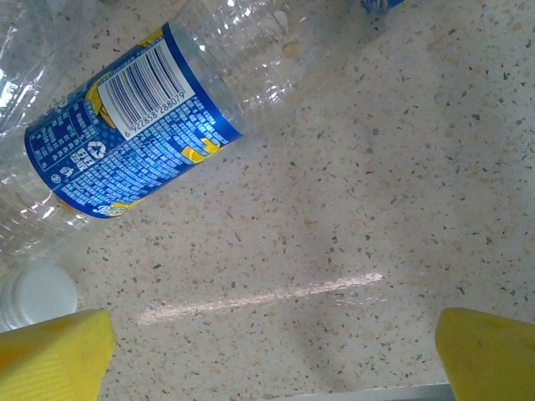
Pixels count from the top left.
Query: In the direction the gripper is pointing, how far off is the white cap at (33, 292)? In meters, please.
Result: 0.095 m
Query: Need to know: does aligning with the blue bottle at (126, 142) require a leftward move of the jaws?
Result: Yes
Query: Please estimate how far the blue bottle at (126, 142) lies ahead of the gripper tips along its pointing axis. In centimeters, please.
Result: 5.7 cm
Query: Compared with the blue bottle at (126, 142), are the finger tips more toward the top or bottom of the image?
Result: Bottom
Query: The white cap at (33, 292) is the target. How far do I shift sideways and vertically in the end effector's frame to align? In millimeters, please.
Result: 155 mm left, 73 mm down
